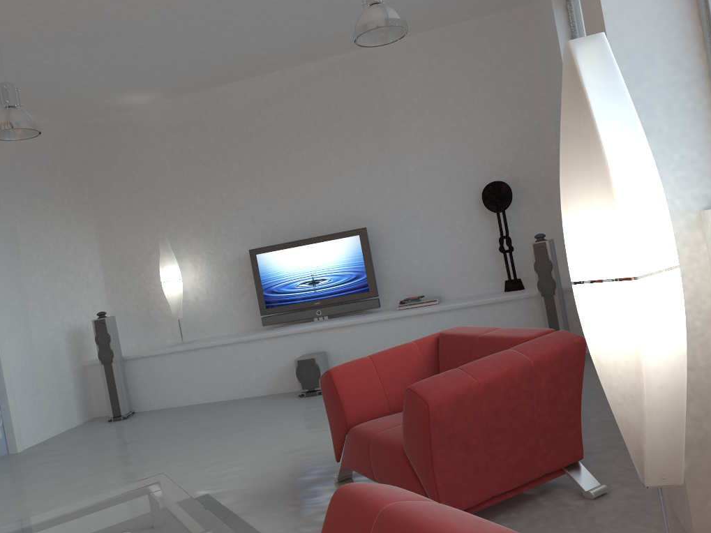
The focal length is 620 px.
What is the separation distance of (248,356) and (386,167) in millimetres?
2523

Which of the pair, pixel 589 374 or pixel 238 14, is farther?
pixel 238 14

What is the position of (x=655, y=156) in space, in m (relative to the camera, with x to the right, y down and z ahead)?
(1.06, -0.39, 2.19)

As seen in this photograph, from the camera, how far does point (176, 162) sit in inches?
289

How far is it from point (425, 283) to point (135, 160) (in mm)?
3791

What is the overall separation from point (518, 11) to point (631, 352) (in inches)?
214

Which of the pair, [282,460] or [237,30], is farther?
[237,30]

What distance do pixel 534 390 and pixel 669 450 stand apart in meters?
0.93

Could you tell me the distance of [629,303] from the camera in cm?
177

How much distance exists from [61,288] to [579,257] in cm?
640

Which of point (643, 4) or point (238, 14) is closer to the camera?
point (643, 4)

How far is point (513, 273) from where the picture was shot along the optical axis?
6.28m

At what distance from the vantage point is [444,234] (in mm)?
6645

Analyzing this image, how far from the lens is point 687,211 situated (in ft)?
7.14

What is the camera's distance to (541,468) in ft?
9.11

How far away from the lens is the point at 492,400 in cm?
265

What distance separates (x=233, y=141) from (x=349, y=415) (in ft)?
15.3

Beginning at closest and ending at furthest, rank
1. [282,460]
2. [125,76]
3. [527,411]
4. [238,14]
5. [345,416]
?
[527,411]
[345,416]
[282,460]
[238,14]
[125,76]

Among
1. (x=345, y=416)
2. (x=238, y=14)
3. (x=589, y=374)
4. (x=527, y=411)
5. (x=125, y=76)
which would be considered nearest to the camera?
(x=527, y=411)

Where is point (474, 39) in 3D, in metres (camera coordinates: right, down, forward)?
(1.25, -2.37, 6.47)

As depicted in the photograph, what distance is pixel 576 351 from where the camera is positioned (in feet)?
9.39

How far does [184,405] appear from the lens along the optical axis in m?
6.81

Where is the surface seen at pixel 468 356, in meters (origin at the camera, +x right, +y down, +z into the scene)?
(0.61, 0.48, 3.33)
